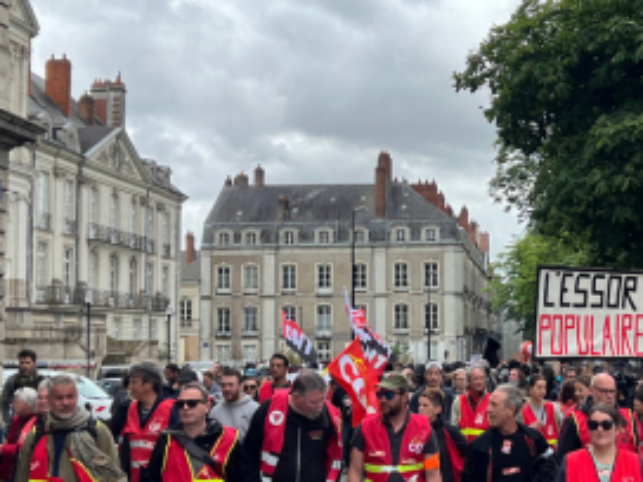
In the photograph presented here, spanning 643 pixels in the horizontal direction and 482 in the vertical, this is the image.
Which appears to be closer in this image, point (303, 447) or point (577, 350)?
point (303, 447)

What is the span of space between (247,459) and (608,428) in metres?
2.32

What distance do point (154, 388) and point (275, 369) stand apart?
363 centimetres

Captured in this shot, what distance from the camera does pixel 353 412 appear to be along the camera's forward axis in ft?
25.5

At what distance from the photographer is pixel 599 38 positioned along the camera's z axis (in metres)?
21.1

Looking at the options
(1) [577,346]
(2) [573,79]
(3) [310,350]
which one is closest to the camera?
(1) [577,346]

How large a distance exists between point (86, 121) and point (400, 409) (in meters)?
65.4

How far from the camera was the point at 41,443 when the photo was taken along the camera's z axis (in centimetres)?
658

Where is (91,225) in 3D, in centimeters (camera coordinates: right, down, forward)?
(-1359, -83, 6302)

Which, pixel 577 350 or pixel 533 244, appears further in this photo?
pixel 533 244

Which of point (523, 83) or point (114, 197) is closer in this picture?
point (523, 83)

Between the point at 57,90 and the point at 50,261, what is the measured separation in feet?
35.2

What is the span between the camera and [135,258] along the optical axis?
68318mm

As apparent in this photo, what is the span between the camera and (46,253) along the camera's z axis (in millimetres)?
59413

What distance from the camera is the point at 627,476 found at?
5.43 m

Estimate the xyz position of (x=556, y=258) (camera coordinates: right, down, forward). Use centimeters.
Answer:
(1086, 79, 4578)

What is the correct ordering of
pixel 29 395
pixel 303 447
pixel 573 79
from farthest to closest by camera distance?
pixel 573 79, pixel 29 395, pixel 303 447

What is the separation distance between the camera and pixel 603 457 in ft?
18.1

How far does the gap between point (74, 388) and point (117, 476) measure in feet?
2.09

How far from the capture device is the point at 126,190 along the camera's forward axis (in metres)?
67.7

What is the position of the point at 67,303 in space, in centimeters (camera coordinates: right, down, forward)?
(-1434, 367, 6008)

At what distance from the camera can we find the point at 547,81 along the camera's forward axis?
2241 centimetres

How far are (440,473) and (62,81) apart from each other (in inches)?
2377
